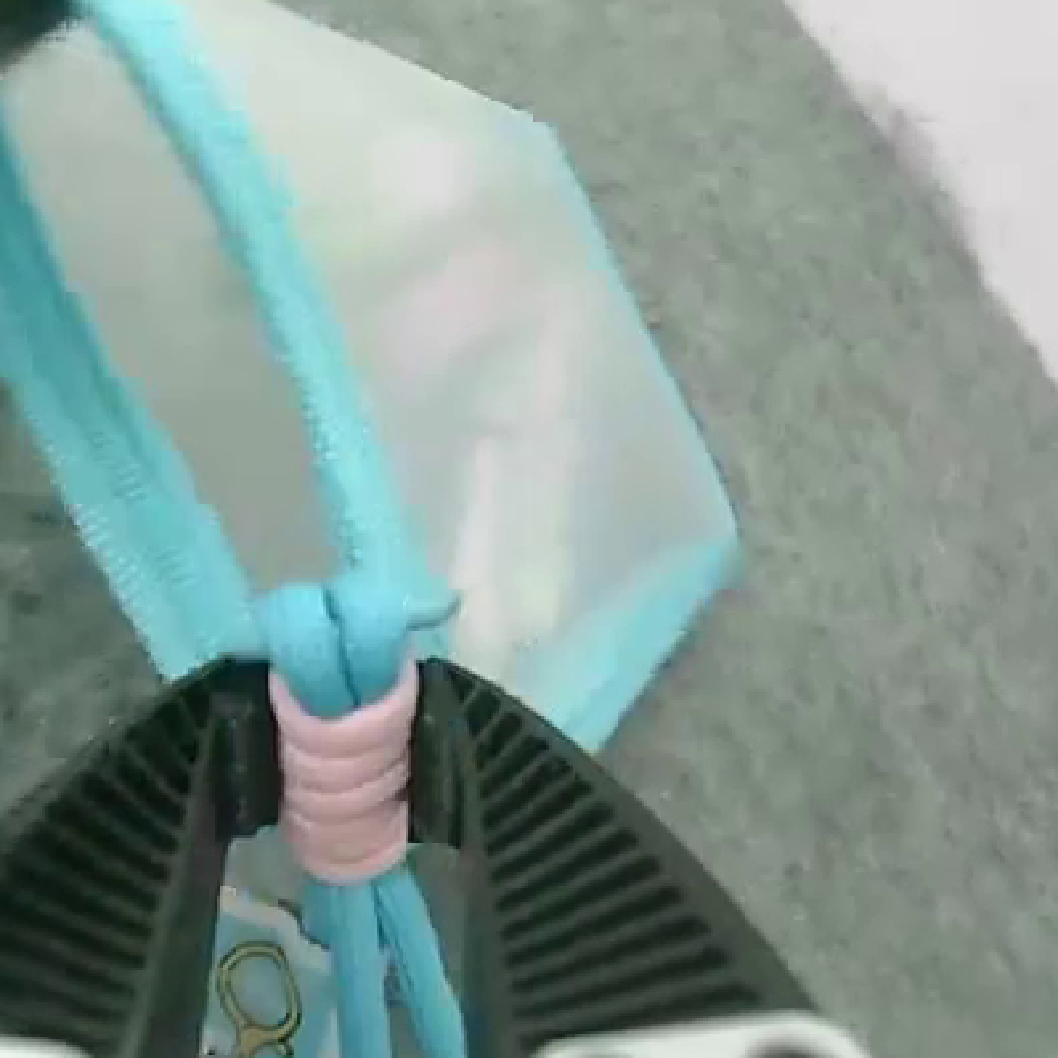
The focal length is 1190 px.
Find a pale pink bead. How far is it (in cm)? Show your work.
Location: (346, 794)
Edge pixels: (286, 780), (410, 771)
Apparent size = sqrt((410 - 286)^2 + (780 - 771)^2) = 124 px
Actual size: about 1.3 cm
Distance from the camera = focal length * actual size / apparent size = 1190 * 1.3 / 124 = 12.5 cm
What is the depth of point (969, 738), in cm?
33.4
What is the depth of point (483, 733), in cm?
11.4
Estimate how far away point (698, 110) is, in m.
0.393
